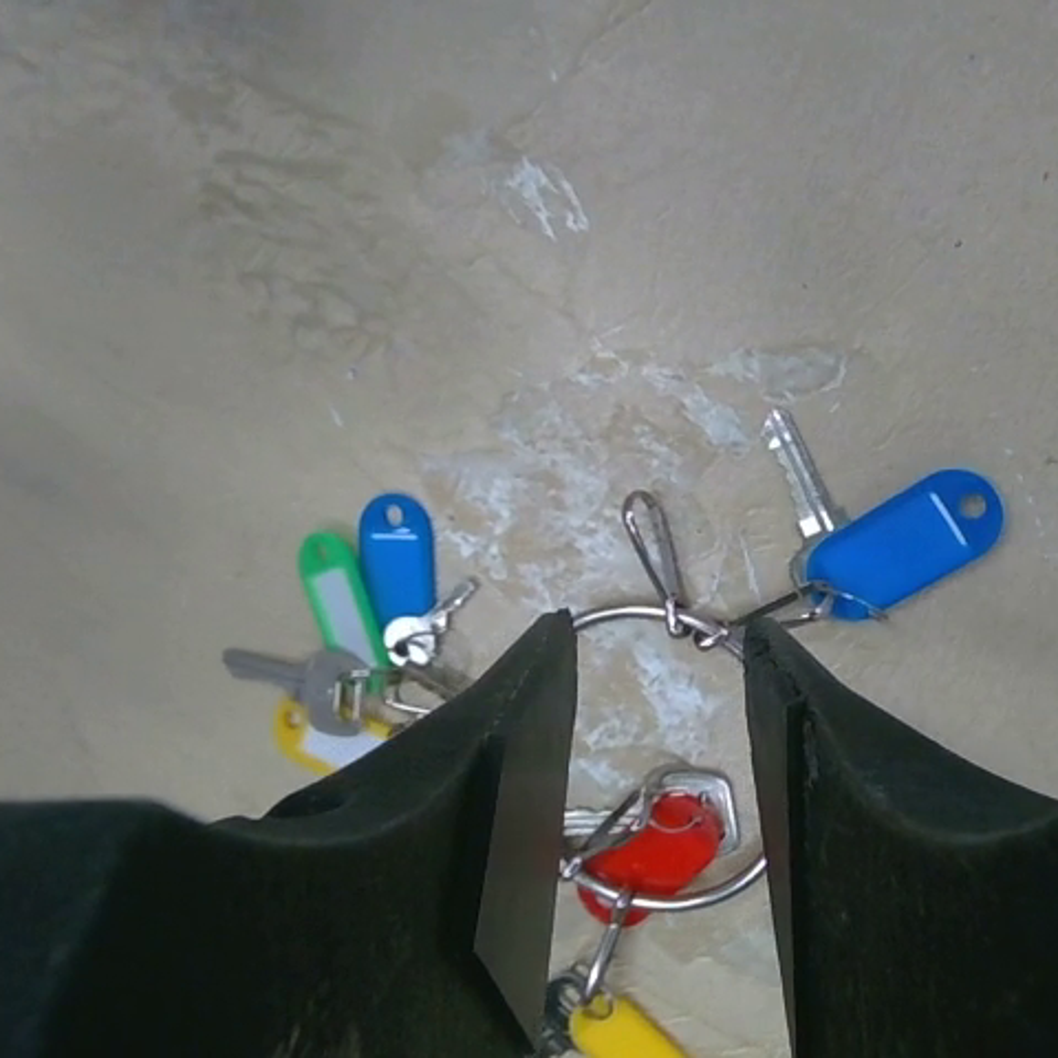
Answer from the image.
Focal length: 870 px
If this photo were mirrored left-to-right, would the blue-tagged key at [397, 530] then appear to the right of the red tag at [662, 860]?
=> yes
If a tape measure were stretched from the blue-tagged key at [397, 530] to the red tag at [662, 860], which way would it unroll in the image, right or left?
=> right
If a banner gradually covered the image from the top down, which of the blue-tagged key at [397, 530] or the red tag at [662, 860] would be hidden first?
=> the blue-tagged key
